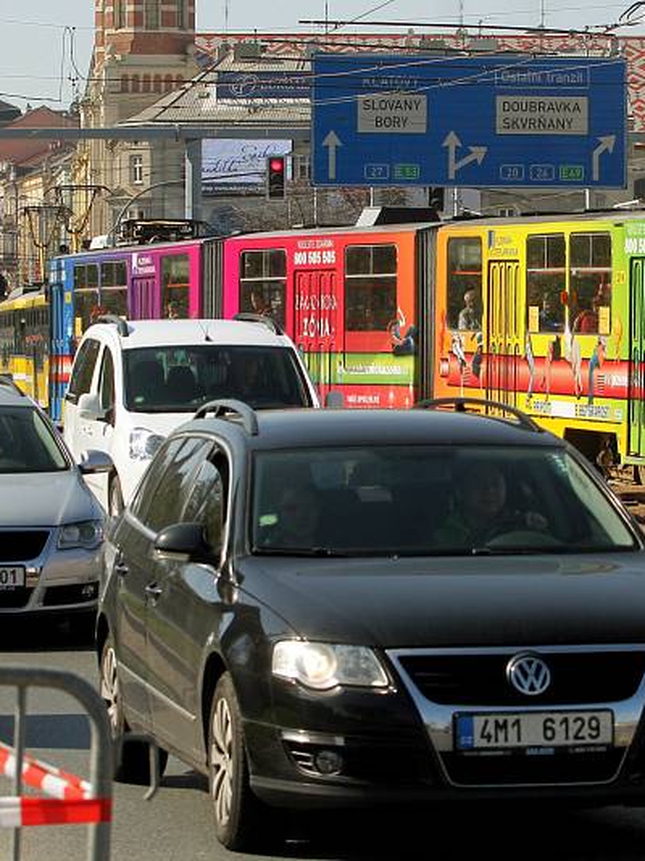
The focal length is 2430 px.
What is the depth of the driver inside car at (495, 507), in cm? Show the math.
Edges: (444, 521), (547, 521)
True span: about 36.2 cm
Span in the image = 547 - 444 = 103 px
Depth = focal length * true span / span in the image = 2430 * 36.2 / 103 = 854.0 cm
